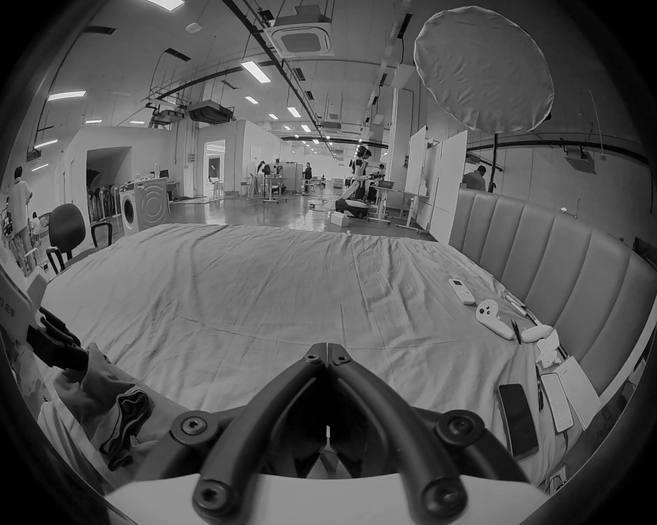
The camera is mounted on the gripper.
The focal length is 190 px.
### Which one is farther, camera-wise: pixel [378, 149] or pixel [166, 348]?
pixel [378, 149]

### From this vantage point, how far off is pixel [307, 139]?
approx. 6.32 meters

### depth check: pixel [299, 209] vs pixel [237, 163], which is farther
pixel [237, 163]

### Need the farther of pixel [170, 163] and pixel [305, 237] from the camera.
pixel [170, 163]

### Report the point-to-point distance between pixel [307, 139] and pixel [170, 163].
approx. 5.42 meters

